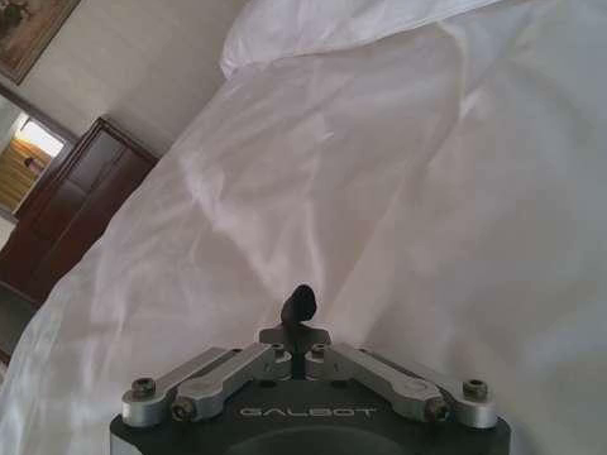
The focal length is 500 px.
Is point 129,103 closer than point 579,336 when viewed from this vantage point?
No

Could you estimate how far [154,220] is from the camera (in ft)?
2.815

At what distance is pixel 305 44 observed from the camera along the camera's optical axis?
2.506 feet

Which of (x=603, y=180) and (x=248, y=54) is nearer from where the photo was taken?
(x=603, y=180)

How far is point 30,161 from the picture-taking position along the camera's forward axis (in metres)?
3.071

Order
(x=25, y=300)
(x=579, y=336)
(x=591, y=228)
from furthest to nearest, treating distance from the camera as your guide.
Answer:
1. (x=25, y=300)
2. (x=591, y=228)
3. (x=579, y=336)

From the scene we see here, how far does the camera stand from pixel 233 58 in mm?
1309

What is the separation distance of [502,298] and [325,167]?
248 mm

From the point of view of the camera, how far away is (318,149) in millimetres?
462

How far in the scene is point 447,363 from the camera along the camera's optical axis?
0.672 feet

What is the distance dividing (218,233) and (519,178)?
1.268 feet

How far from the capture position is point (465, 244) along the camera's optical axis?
0.232 metres

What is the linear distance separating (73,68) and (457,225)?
3.358 metres

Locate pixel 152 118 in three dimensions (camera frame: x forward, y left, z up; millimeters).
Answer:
(3269, 1017, 738)

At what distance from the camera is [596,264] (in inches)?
7.19

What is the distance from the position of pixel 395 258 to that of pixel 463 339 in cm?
7.5

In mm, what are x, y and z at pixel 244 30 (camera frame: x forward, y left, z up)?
(1122, 135, 451)

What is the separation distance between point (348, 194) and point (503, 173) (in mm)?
145

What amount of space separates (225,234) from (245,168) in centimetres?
9.7

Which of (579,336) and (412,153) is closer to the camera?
(579,336)

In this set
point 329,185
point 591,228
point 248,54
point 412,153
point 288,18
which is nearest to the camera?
point 591,228

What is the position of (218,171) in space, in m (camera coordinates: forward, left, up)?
(0.674, 0.117, 0.077)

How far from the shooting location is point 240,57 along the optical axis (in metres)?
1.232
